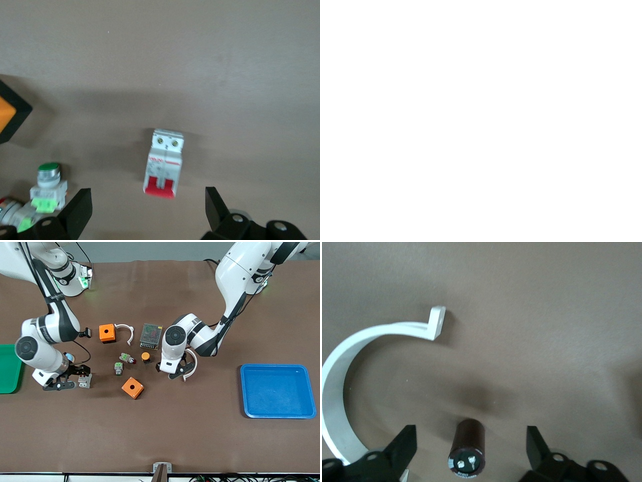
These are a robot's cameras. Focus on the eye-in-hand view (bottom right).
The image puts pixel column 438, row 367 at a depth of 7.1 inches.
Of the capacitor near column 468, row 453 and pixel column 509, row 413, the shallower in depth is the capacitor near column 468, row 453.
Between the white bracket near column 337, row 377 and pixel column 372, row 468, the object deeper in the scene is the white bracket near column 337, row 377.
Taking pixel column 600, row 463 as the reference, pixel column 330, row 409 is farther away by 3.0 inches.
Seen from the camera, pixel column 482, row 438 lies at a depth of 6.6 inches.
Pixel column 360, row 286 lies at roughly 6.6 inches from the camera.
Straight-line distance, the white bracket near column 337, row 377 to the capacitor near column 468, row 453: 5.3 inches.
